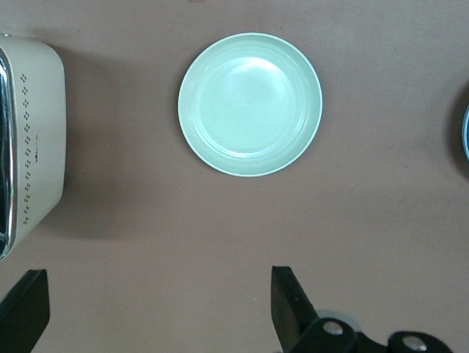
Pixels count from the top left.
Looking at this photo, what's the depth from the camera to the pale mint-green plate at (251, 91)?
From the lens, the pale mint-green plate at (251, 91) is about 0.533 m away.
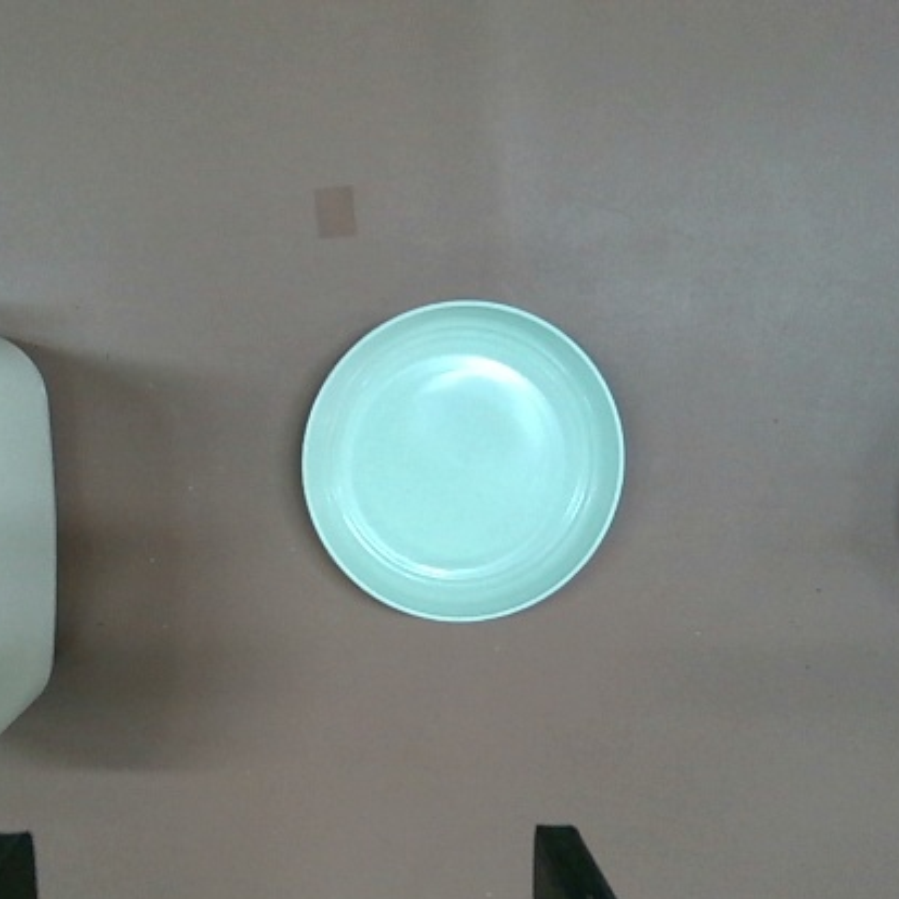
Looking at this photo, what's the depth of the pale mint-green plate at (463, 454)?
From the lens, the pale mint-green plate at (463, 454) is about 0.536 m away.
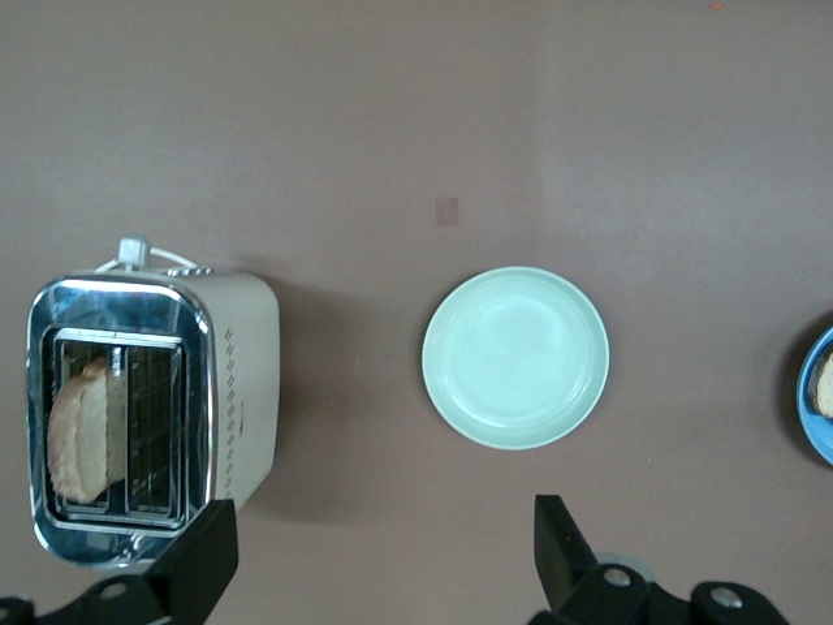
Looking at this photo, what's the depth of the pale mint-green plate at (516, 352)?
From the lens, the pale mint-green plate at (516, 352) is about 0.555 m away.
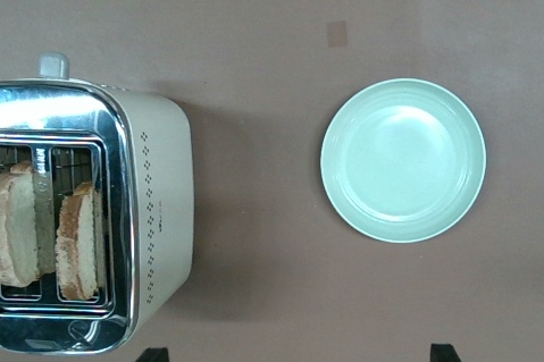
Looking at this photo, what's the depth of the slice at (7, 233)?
From the lens, the slice at (7, 233) is about 0.343 m away.
